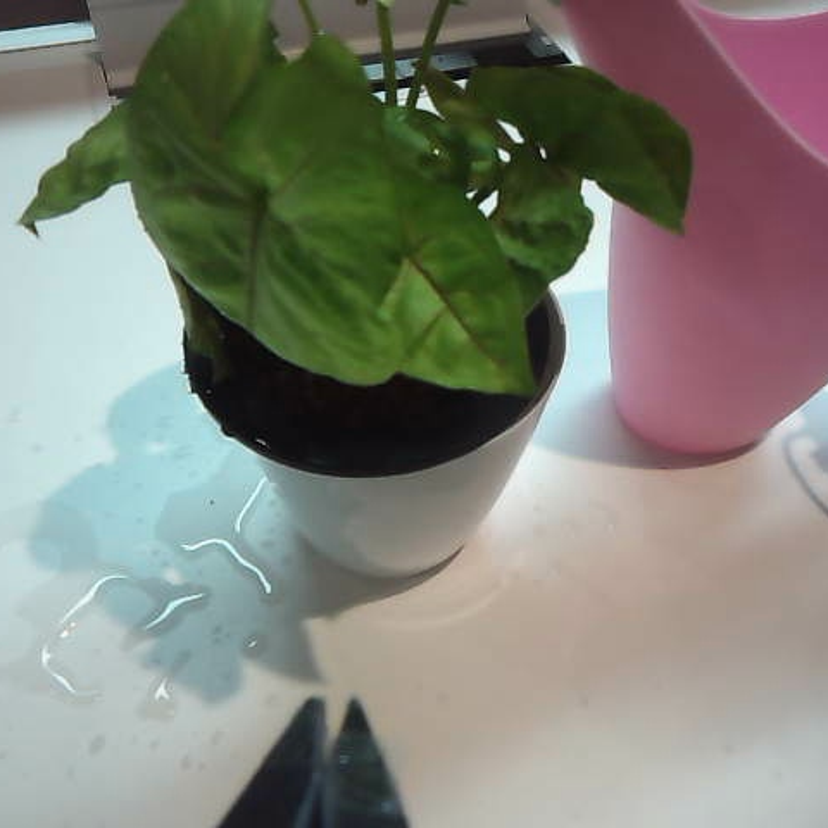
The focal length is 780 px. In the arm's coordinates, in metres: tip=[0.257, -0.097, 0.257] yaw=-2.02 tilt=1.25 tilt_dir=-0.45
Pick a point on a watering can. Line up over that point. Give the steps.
Watering can: pixel (758, 259)
Spot straight below the gripper: below the image
Error right in the image ≈ 0.134 m
Error up in the image ≈ 0.202 m
Image right, in the arm's axes = (cos(yaw), sin(yaw)) = (cos(-2.02), sin(-2.02)) = (-0.434, -0.901)
Image up, in the arm's axes = (-sin(yaw), cos(yaw)) = (0.901, -0.434)
Move = error right * image right + error up * image up = 0.134 * (-0.434, -0.901) + 0.202 * (0.901, -0.434) = (0.124, -0.208) m
Goal = tip + move = (0.257, -0.097) + (0.124, -0.208) = (0.381, -0.305) m
Distance to move = sqrt(0.124^2 + (-0.208)^2) = 0.242 m
Lined up already (within 0.02 m)? 0.242 >= 0.02, so no
